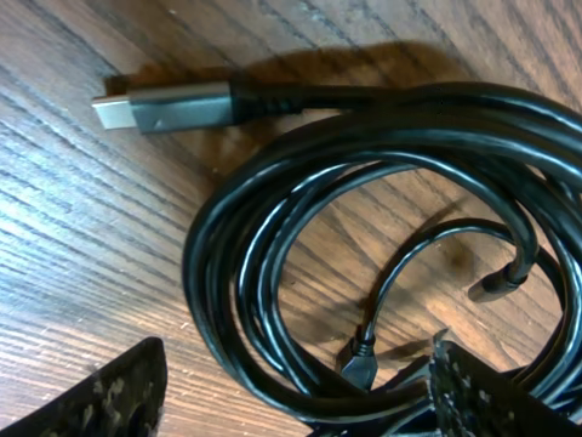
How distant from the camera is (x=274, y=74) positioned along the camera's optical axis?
3.60 inches

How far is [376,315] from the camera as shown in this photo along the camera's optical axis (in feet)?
0.489

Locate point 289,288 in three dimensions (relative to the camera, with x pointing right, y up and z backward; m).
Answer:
(-0.001, -0.024, -0.136)

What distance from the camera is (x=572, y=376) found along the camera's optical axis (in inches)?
4.01

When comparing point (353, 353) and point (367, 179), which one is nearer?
point (367, 179)

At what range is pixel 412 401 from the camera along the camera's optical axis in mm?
108

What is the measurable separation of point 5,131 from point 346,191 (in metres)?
0.080

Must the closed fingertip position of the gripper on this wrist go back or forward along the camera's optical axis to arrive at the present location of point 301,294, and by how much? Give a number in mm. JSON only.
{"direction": "forward", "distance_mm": 44}

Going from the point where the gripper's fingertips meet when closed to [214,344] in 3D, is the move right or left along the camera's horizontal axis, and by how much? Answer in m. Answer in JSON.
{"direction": "left", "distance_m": 0.021}

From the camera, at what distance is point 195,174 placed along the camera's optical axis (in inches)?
4.04

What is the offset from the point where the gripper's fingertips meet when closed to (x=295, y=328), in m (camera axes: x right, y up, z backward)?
(0.000, -0.008, -0.055)

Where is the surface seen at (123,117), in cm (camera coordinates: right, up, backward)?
(-3.7, 2.2, -8.8)

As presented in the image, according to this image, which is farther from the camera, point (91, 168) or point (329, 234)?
point (329, 234)

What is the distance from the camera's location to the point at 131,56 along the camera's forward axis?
83mm

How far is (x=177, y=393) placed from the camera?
160 millimetres

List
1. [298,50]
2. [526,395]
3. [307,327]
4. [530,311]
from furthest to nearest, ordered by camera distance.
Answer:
[530,311]
[307,327]
[298,50]
[526,395]

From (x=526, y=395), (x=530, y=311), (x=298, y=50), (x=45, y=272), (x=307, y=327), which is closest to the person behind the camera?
(x=526, y=395)

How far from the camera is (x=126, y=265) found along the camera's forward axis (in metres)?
0.116

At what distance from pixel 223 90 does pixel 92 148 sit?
3.5cm

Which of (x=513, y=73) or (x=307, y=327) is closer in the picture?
(x=513, y=73)

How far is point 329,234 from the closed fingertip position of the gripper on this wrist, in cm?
4.3

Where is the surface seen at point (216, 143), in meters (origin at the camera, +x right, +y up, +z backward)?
(-0.019, 0.019, -0.099)

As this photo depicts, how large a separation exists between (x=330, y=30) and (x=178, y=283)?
8.4 centimetres

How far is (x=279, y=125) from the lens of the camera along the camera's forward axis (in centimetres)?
9.9

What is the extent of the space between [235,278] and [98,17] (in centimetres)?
6.6

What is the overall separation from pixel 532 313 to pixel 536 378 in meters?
0.091

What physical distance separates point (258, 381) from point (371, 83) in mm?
82
